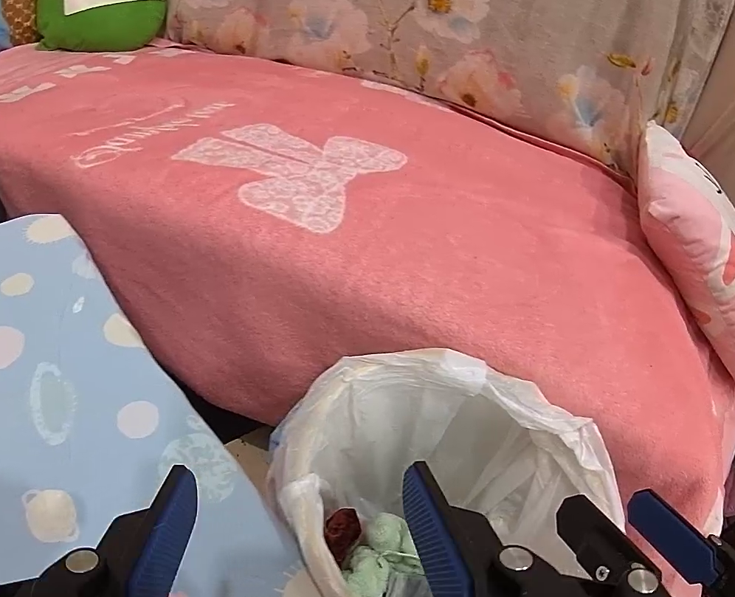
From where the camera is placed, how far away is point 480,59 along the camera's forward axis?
2.677 feet

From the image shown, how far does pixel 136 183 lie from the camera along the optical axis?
1.354ft

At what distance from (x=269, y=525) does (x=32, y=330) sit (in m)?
0.24

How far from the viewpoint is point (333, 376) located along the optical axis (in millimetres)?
310

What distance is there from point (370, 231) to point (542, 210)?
293 mm

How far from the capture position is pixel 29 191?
0.46 meters

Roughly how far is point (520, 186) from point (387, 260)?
13.52 inches

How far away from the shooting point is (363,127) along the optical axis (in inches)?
26.27

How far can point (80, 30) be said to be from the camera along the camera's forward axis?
2.692 ft

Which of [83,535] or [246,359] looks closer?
[83,535]

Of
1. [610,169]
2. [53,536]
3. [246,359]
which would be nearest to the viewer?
[53,536]

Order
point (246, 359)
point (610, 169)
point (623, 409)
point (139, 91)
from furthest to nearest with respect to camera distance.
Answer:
1. point (610, 169)
2. point (139, 91)
3. point (246, 359)
4. point (623, 409)

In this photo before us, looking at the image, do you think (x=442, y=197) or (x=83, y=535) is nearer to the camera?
(x=83, y=535)

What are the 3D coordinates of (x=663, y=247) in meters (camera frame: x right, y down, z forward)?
(0.436, -0.086, 0.560)

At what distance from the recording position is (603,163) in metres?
0.84

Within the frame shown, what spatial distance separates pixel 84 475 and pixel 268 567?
126 mm

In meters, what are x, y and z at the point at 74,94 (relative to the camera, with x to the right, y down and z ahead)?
(-0.468, -0.363, 0.589)

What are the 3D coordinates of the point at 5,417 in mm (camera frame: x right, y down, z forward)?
(-241, 74, 226)

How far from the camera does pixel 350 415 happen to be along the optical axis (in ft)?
1.12

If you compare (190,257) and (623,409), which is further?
(190,257)

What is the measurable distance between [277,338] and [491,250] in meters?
0.24

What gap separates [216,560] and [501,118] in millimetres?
930

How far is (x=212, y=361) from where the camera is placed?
46.1 centimetres
